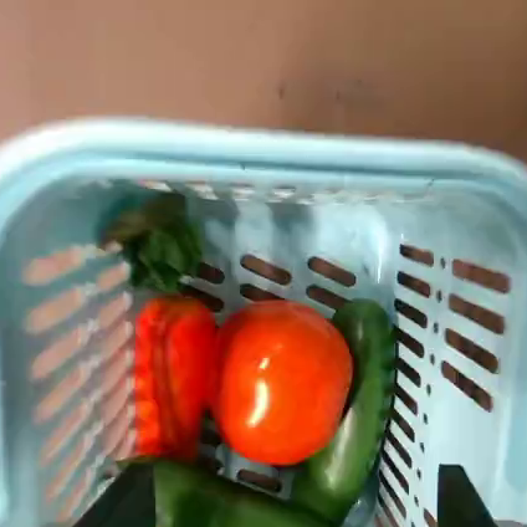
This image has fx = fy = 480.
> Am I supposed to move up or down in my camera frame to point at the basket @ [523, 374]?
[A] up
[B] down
A
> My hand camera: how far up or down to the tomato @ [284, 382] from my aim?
0.4 cm up
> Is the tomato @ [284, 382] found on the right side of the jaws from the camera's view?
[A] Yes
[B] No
B
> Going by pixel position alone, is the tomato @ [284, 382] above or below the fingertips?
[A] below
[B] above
B
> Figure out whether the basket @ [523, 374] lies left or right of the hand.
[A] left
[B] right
B
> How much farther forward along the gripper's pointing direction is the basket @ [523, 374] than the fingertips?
2.9 cm
